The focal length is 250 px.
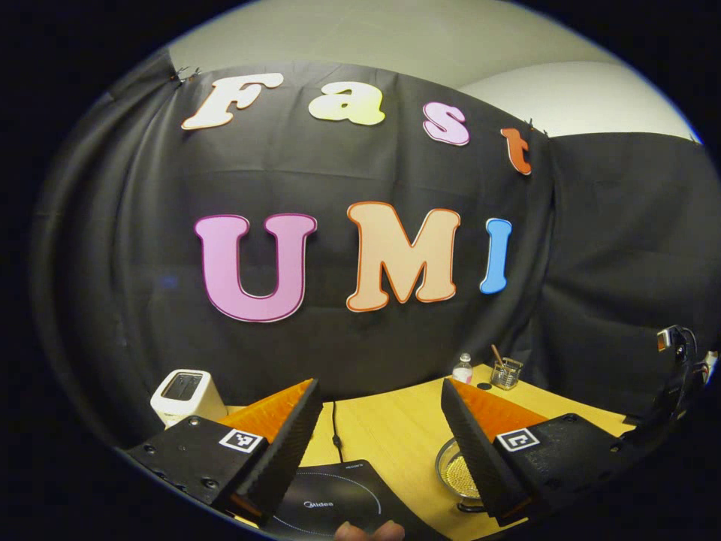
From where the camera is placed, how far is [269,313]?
551mm

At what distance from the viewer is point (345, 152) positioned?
0.56m

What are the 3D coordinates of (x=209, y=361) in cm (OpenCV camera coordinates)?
(-42.0, 27.7, 51.7)

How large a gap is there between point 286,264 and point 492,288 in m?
0.66

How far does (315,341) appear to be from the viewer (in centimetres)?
58.8

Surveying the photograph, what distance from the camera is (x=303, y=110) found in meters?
0.52

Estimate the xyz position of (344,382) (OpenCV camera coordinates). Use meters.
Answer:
(-0.053, 0.368, 0.625)

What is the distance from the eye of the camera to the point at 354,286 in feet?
1.96

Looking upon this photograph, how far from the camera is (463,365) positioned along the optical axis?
565 mm

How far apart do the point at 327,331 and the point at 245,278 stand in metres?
0.26

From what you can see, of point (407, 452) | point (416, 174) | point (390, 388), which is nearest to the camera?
point (407, 452)

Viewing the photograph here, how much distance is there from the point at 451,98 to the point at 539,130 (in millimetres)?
593

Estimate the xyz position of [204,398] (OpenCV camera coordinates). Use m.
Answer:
(-0.347, 0.308, 0.366)

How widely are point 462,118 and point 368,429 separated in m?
1.14

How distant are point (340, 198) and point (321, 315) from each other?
329mm

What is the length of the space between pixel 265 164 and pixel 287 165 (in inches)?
2.25

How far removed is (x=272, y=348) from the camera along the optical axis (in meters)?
0.56

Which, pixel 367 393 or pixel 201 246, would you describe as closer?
pixel 201 246

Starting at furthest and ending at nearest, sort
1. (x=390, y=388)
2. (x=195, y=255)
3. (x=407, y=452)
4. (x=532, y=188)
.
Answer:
(x=532, y=188) → (x=390, y=388) → (x=195, y=255) → (x=407, y=452)

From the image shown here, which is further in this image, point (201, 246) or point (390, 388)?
point (390, 388)

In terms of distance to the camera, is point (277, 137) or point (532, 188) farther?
point (532, 188)

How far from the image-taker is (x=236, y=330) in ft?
1.75

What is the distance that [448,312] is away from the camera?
69.4 centimetres
